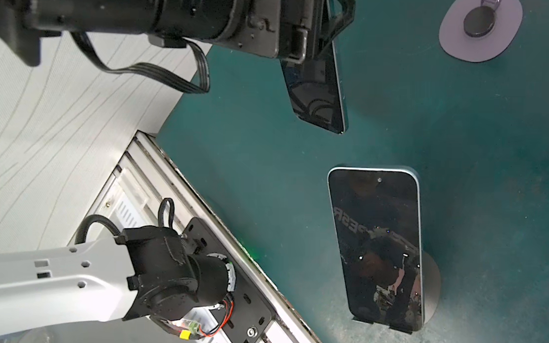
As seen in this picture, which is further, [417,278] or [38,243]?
[38,243]

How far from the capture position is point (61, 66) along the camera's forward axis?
555 mm

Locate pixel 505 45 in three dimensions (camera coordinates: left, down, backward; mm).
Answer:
(-250, -128, -336)

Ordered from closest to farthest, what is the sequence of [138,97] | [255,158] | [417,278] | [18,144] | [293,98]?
[417,278] → [293,98] → [255,158] → [18,144] → [138,97]

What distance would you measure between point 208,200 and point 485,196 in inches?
15.11

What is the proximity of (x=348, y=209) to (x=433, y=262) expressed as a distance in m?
0.14

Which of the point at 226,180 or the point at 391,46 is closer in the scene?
the point at 391,46

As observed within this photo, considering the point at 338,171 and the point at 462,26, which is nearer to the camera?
the point at 338,171

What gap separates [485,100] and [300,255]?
0.27 meters

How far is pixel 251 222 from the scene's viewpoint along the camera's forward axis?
1.557 feet

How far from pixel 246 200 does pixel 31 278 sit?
0.25 metres

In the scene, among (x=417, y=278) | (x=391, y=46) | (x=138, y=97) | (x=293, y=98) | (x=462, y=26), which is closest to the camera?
(x=417, y=278)

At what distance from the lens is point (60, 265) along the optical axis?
0.32 meters

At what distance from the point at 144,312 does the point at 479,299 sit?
338 millimetres

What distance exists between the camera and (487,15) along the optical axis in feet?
1.16

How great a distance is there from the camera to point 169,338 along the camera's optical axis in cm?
50.4

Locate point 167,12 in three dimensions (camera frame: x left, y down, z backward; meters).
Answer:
(0.050, -0.073, -0.188)

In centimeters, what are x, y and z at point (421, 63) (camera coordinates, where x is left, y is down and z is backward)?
(-17.8, -12.1, -38.9)

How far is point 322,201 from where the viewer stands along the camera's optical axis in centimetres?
41.9

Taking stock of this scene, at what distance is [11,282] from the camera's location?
291mm

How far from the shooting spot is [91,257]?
1.102 feet

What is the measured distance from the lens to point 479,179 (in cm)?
31.8

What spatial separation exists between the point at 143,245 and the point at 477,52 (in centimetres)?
40.9
